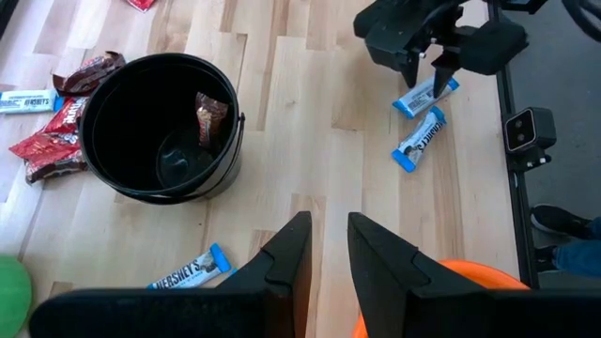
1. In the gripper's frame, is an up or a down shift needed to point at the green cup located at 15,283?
Down.
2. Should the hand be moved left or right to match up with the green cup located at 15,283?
Left.
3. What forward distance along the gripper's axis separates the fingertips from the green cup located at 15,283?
6.2 inches.
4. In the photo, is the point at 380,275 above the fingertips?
No.
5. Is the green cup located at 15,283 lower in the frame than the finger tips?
Yes.
